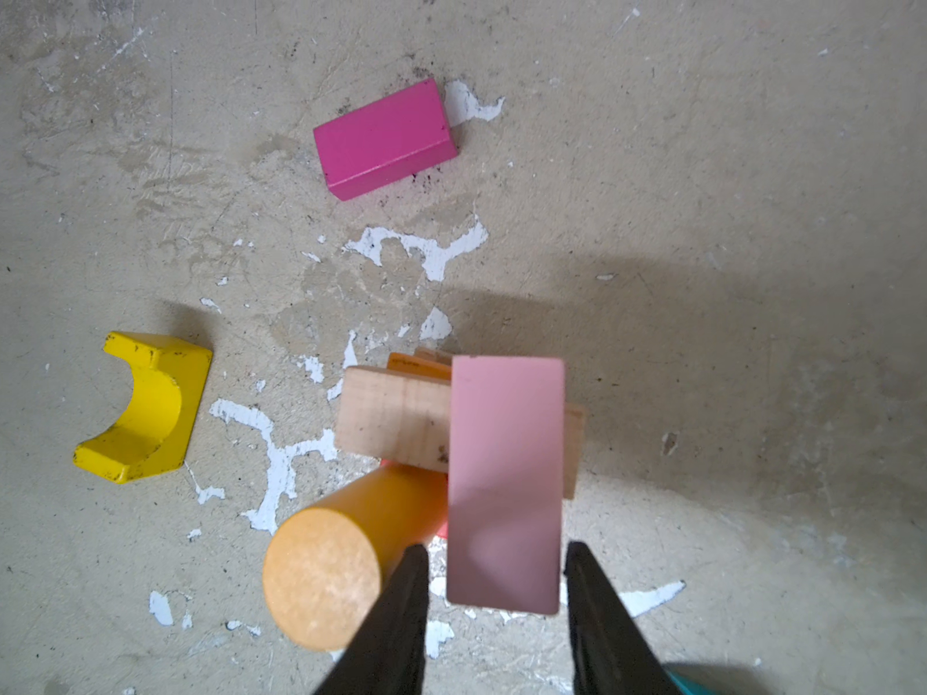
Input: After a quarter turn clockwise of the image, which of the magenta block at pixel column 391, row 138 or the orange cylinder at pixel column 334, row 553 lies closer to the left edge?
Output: the orange cylinder
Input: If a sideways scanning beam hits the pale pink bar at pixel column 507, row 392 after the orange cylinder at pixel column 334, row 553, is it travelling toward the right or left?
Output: right
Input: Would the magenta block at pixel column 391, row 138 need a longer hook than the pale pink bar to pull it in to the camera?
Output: yes
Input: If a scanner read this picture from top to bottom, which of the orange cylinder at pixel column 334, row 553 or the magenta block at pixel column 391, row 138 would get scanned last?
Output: the orange cylinder
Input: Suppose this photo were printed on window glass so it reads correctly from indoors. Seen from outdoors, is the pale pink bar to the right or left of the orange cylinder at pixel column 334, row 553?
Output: left
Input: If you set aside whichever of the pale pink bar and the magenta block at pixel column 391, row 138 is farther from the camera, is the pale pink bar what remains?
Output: yes
